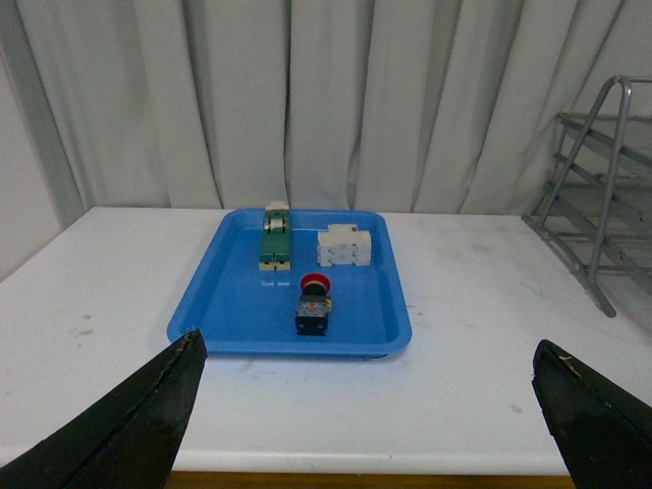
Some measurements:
the blue tray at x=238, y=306 lateral displacement relative to the gripper - Left by 0.118 meters.
fingers to the blue tray forward along the gripper's pointing direction - 0.334 meters.
